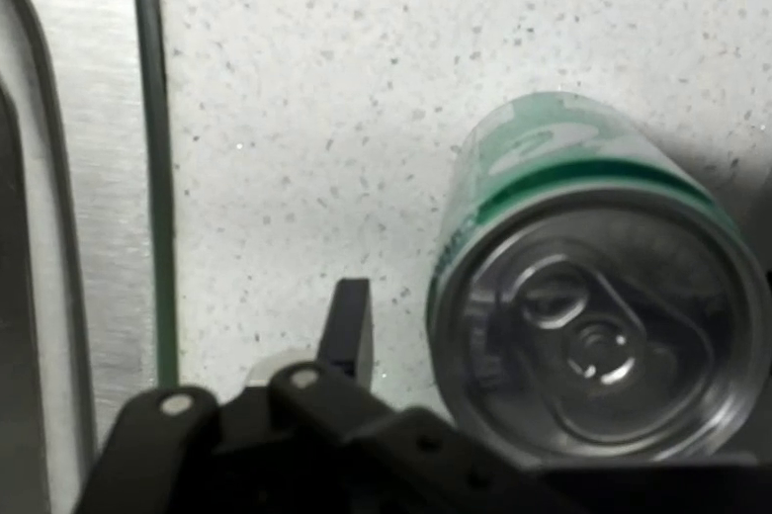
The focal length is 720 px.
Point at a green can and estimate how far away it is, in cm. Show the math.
Position in the image: (602, 314)
Edges: (432, 278), (763, 273)
Size in the image = √((763 - 432)² + (278 - 273)²) = 331 px
True size ≈ 5.2 cm
Depth = focal length × true size / size in the image = 720 × 5.2 / 331 = 11.3 cm
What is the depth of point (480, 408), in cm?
12.3
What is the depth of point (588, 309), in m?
0.116
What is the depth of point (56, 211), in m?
0.228
